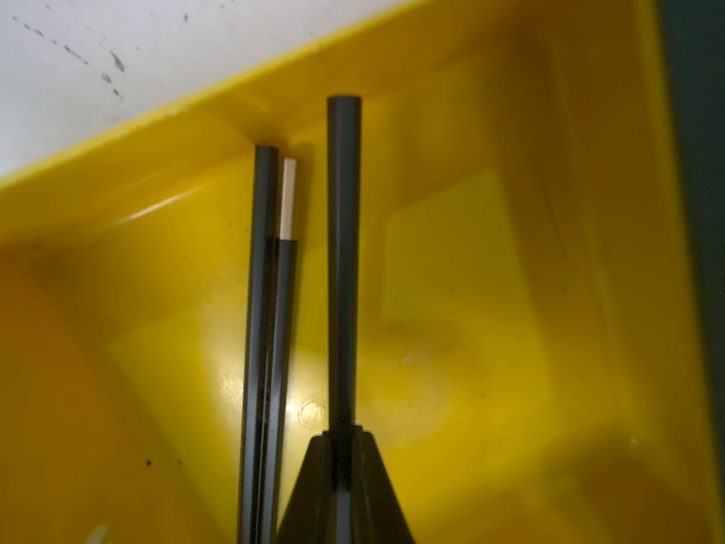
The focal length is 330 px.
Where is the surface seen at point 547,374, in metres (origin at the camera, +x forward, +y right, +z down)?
(0.149, 0.079, 0.041)

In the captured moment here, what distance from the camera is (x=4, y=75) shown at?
9.2cm

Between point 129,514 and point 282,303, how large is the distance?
80mm

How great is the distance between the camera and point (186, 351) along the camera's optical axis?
0.116 m

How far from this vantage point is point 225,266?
4.46 inches

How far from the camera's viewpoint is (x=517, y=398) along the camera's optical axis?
14.8 cm

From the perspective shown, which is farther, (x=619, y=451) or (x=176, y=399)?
(x=619, y=451)

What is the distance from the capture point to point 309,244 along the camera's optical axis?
11.8 centimetres

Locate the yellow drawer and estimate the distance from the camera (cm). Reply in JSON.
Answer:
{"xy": [506, 233], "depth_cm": 13.3}

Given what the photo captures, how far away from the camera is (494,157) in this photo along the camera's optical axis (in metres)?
0.126

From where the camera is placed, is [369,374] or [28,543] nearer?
[28,543]

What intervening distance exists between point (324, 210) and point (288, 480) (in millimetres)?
104

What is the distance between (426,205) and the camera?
0.124 metres

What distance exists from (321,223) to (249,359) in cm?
5.2

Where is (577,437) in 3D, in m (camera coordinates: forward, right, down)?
(0.159, 0.097, 0.070)

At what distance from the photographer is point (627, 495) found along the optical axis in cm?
15.1

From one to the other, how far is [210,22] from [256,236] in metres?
0.067
